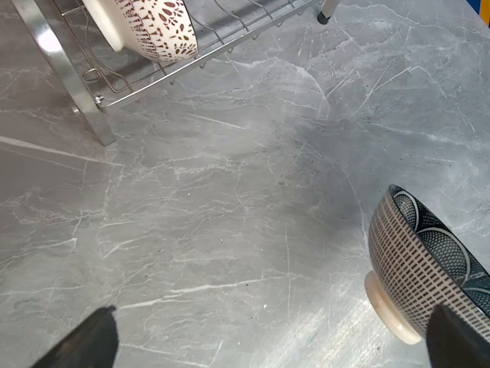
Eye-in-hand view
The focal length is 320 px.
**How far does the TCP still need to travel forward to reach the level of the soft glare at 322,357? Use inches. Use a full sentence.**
Counting only the direction the gripper points, the soft glare at 322,357 is ahead of the jaw tips by 4.8 inches.

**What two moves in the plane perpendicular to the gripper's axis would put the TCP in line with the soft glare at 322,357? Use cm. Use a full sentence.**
In the tool frame, pointing the fingers straight at the soft glare at 322,357 calls for a shift of 4.5 centimeters to the right and 21.8 centimeters down.

